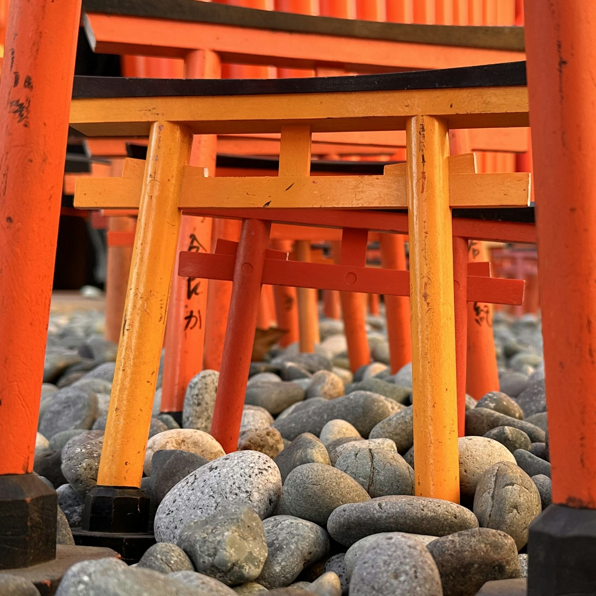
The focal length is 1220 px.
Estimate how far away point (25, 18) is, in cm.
68.1
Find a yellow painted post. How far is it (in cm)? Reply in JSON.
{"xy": [432, 309], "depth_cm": 73.9}
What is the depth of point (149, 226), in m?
0.776
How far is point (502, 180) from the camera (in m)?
0.740
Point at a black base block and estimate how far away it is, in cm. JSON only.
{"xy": [116, 542], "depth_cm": 73.6}
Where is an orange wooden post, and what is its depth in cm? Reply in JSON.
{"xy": [190, 288], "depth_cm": 107.2}
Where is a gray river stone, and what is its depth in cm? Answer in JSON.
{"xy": [398, 518], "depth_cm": 70.1}
